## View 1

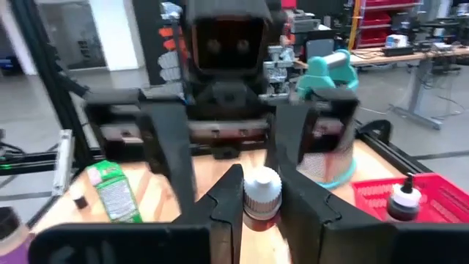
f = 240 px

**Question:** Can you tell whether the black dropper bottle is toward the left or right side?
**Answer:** right

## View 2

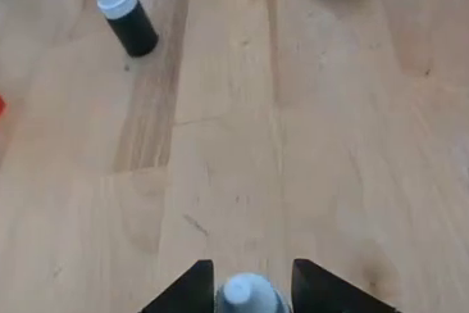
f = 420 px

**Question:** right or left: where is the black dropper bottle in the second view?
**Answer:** left

